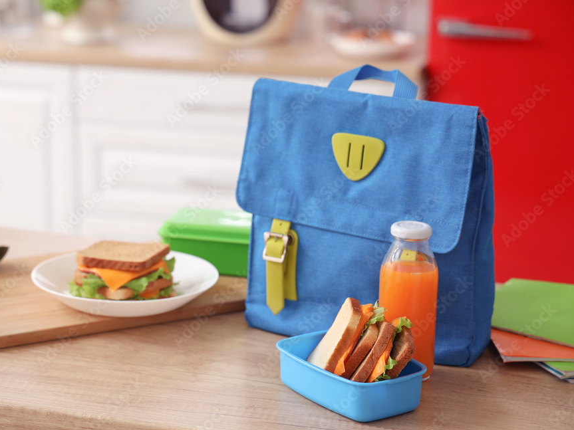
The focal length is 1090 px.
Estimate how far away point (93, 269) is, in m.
1.284
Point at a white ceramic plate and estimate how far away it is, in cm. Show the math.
Position in the image: (182, 274)
Edges: (37, 286), (215, 282)
Size in the image = sqrt((215 - 37)**2 + (286 - 282)**2) = 178 px
Physical size ~ 22.1 cm
Distance from the camera = focal length * physical size / size in the image = 1090 * 22.1 / 178 = 135.3 cm
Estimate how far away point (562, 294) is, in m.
1.348
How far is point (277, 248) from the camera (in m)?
1.273
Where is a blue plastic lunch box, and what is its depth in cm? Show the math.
Position in the image: (344, 388)
Edges: (281, 364), (418, 404)
Size in the image = sqrt((418 - 281)**2 + (404 - 364)**2) = 143 px
Physical size ~ 14.3 cm
Distance from the camera = focal length * physical size / size in the image = 1090 * 14.3 / 143 = 109.0 cm
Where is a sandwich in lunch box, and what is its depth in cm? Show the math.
Position in the image: (365, 343)
Edges: (312, 351), (412, 341)
Size in the image = sqrt((412 - 312)**2 + (351 - 341)**2) = 100 px
Physical size ~ 10.1 cm
Distance from the camera = focal length * physical size / size in the image = 1090 * 10.1 / 100 = 110.1 cm
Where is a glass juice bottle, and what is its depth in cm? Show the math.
Position in the image: (412, 286)
Edges: (404, 222), (424, 379)
Size in the image = sqrt((424 - 404)**2 + (379 - 222)**2) = 158 px
Physical size ~ 16.7 cm
Distance from the camera = focal length * physical size / size in the image = 1090 * 16.7 / 158 = 115.2 cm
